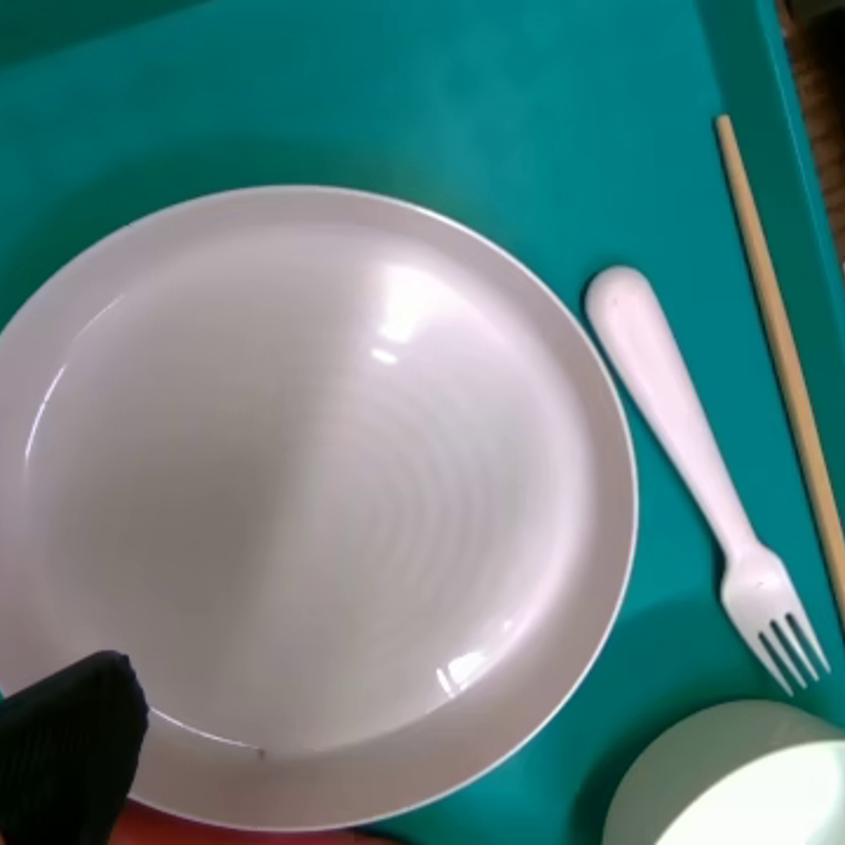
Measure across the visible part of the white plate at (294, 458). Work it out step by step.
True span ≈ 18.6 cm
Edges: (35, 295), (553, 712)
Apparent span = sqrt((553 - 35)^2 + (712 - 295)^2) = 665 px
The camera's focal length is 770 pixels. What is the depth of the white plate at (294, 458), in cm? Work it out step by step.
Depth = focal length * true span / apparent span = 770 * 18.6 / 665 = 21.5 cm
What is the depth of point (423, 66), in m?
0.213
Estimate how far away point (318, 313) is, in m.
0.215
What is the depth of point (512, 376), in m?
0.228
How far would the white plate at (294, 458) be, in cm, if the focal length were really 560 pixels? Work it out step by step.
Depth = focal length * true span / apparent span = 560 * 18.6 / 665 = 15.7 cm
